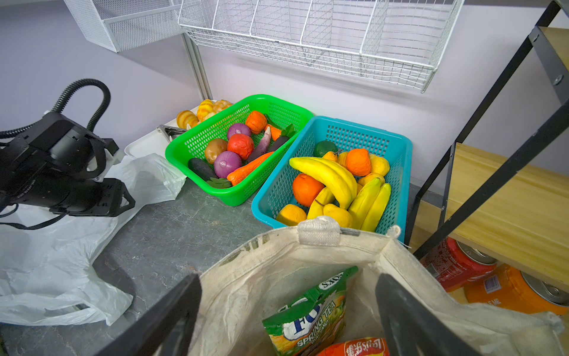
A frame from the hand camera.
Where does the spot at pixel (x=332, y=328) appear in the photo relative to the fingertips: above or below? below
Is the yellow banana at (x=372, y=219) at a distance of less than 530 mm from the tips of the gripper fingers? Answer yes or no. yes
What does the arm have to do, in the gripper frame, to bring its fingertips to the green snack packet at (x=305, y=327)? 23 mm right, 171 mm down and 71 mm forward
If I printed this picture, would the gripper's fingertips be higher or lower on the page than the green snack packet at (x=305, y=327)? higher
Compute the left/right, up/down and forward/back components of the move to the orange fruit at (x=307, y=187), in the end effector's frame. 50 mm right, 145 mm down and 326 mm forward
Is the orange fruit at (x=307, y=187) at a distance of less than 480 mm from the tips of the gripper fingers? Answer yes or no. yes
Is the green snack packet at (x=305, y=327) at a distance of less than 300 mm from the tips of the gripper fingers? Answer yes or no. yes
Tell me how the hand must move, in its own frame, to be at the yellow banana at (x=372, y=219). 180 mm right, 181 mm down and 263 mm forward
